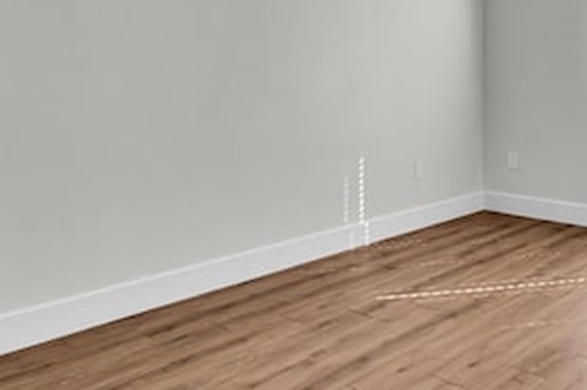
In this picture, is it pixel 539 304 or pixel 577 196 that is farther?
pixel 577 196

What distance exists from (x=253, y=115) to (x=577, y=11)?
2.57 m

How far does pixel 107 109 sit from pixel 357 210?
5.76 feet

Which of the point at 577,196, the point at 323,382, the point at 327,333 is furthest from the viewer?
the point at 577,196

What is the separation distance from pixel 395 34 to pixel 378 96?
46 centimetres

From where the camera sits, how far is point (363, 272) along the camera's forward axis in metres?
3.67

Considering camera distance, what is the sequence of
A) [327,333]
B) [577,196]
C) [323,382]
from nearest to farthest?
[323,382] < [327,333] < [577,196]

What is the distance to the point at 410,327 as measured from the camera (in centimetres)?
288

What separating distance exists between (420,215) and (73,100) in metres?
2.56

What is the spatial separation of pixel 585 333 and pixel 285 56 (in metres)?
2.14

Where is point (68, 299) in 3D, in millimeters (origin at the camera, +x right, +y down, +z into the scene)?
(-927, 425, 3023)

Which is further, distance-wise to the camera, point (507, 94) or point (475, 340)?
point (507, 94)

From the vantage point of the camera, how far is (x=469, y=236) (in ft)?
14.2

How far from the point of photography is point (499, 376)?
236 centimetres

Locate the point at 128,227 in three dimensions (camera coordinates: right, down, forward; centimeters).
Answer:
(-73, 13, 316)

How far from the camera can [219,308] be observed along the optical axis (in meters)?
3.25

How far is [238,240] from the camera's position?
141 inches

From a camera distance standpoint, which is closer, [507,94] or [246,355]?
[246,355]

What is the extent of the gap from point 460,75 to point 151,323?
2921 mm

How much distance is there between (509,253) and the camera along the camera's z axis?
12.7 feet

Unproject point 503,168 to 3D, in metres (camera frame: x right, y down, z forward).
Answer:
(1.71, -0.21, 4.93)

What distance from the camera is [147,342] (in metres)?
2.91

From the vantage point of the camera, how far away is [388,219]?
171 inches
